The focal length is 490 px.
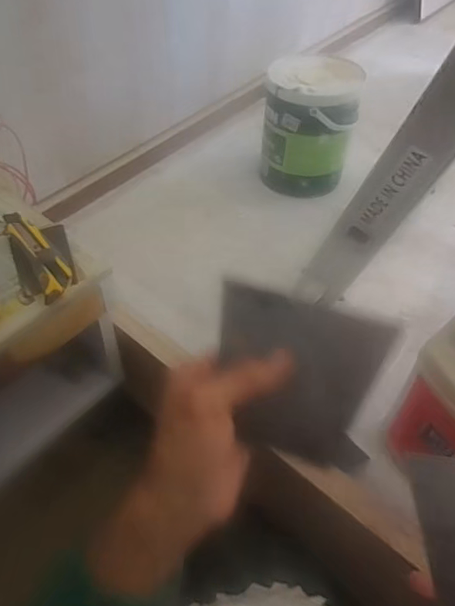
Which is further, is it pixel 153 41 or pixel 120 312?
pixel 153 41

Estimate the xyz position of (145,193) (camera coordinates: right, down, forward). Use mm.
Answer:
(-178, -234, 986)

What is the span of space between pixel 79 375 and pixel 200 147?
598 millimetres

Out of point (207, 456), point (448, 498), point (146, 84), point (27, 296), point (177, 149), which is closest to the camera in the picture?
point (207, 456)

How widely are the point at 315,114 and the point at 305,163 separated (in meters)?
0.114

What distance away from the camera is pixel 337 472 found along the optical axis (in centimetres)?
61.0

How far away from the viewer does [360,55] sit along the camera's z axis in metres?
1.451

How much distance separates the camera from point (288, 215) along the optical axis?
0.945 meters

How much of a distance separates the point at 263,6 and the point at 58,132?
24.35 inches

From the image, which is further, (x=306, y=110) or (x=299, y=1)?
(x=299, y=1)

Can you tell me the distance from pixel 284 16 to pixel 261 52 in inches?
4.35

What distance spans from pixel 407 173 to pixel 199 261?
43.2 centimetres

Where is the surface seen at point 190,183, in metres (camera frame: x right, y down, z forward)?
(-0.084, -0.259, 1.011)

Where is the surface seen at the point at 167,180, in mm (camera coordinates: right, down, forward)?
(-135, -269, 1018)

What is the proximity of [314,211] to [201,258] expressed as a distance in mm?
236

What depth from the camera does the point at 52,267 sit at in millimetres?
522

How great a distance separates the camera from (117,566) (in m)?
0.304

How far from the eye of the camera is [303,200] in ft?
3.179

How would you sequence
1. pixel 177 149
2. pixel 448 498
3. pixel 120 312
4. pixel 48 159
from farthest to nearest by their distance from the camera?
pixel 177 149 → pixel 48 159 → pixel 120 312 → pixel 448 498

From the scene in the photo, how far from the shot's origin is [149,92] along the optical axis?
0.938 metres

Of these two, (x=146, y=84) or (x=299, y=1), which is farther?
(x=299, y=1)

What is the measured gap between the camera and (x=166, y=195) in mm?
989

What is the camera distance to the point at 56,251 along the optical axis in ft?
1.778
